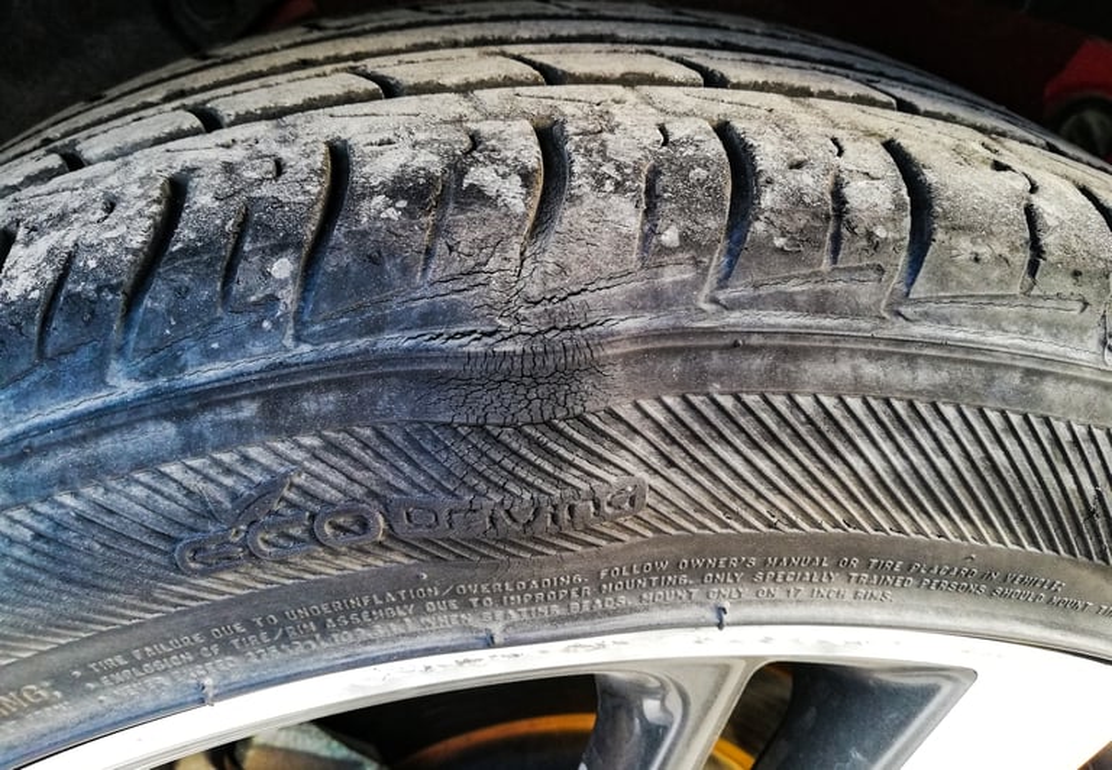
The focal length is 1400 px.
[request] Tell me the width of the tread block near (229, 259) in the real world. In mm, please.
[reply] 23mm
